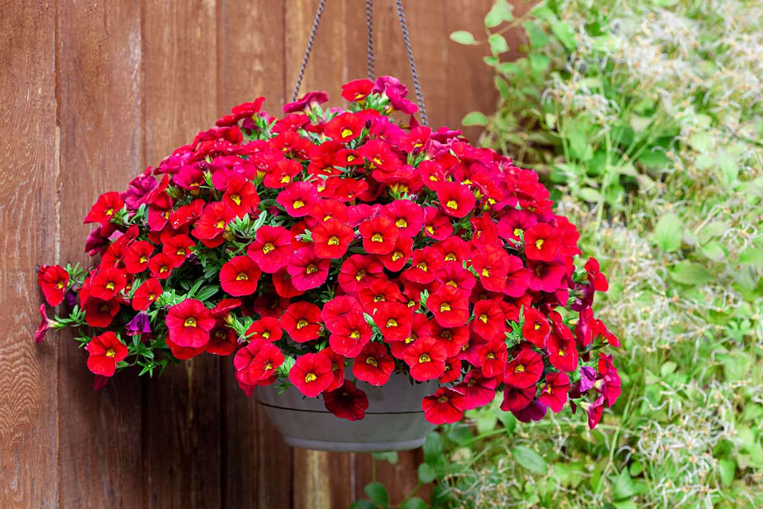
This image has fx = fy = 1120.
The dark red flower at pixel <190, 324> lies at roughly 889 mm from the camera.
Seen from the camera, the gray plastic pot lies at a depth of 978 mm.
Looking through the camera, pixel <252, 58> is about 1259 mm away.
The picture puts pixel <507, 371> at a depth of 901 mm.
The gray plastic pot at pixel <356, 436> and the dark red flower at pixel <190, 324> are 188 mm apart.
